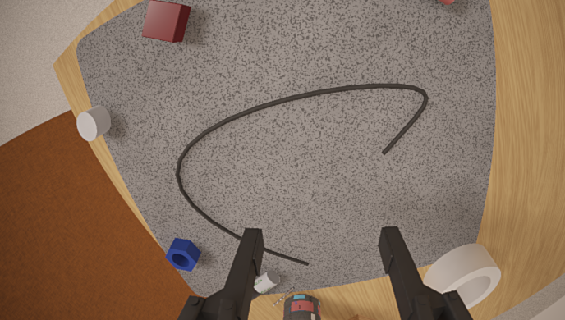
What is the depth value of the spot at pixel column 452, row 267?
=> approximately 0.270 meters
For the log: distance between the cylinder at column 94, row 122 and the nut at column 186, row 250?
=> approximately 0.178 meters
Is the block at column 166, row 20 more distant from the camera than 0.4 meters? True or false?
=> false
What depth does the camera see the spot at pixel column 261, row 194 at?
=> approximately 0.267 meters
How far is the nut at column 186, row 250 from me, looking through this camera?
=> approximately 0.288 meters
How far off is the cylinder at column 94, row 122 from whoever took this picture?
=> approximately 0.217 meters
